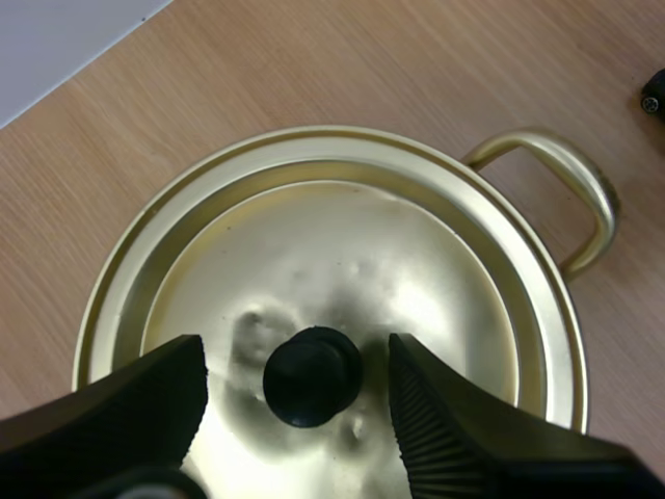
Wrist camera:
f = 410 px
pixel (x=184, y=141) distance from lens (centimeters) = 23.5
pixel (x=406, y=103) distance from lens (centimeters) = 22.7
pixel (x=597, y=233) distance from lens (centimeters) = 12.1
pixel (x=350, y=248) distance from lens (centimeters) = 14.6
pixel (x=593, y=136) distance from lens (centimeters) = 21.5
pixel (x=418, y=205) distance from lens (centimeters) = 14.9
